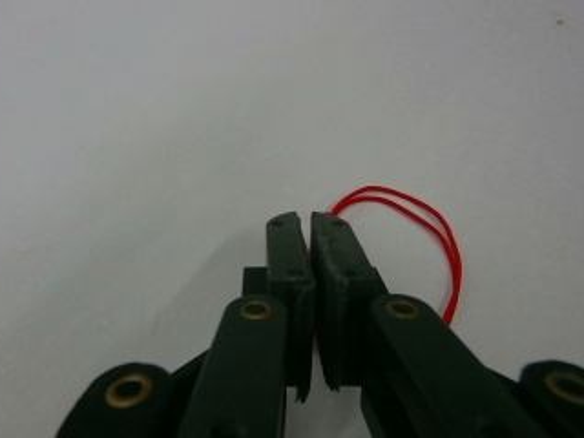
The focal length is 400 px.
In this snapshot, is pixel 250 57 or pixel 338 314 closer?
pixel 338 314

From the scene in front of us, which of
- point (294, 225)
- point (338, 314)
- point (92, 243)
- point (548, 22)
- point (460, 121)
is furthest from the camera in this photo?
point (548, 22)

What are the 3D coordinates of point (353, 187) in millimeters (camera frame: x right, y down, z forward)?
(21, -11, 141)

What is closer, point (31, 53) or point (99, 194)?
point (99, 194)

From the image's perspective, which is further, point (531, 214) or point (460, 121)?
point (460, 121)

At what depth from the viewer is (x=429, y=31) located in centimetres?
19.0

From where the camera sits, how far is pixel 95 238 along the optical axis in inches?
4.87

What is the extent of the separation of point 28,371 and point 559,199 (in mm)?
179

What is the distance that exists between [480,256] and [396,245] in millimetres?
27

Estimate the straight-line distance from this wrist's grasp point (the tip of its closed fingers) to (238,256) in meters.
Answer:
0.024

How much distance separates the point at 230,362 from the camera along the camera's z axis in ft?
0.191

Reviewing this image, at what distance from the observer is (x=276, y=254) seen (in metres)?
0.086

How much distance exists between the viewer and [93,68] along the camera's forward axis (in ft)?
0.534

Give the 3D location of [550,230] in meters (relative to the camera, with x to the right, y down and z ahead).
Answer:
(0.088, 0.004, 0.139)

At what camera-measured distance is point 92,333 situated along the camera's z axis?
10.9 cm

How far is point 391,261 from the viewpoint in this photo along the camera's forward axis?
0.128m

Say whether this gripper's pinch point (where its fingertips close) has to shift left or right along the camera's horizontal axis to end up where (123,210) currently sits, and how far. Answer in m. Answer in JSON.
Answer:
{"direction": "left", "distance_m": 0.060}

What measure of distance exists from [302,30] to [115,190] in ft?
0.374

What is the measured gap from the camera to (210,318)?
11.4cm

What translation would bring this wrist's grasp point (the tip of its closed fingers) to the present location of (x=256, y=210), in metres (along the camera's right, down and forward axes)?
(-0.016, -0.010, 0.020)

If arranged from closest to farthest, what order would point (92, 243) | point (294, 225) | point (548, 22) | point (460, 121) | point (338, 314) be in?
point (338, 314) < point (294, 225) < point (92, 243) < point (460, 121) < point (548, 22)

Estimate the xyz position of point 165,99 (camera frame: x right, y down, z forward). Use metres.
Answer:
(-0.051, -0.048, 0.156)

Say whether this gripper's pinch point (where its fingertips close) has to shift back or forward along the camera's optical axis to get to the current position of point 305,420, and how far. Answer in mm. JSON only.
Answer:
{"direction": "back", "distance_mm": 19}

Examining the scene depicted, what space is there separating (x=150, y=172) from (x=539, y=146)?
0.148 m

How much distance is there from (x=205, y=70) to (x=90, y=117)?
51 millimetres

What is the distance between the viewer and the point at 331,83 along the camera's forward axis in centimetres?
16.8

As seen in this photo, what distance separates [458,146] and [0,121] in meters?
0.176
